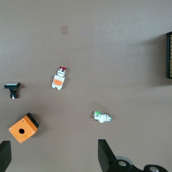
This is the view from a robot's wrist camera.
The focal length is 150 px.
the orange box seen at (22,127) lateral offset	0.14 m to the left
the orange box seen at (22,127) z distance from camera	0.54 m
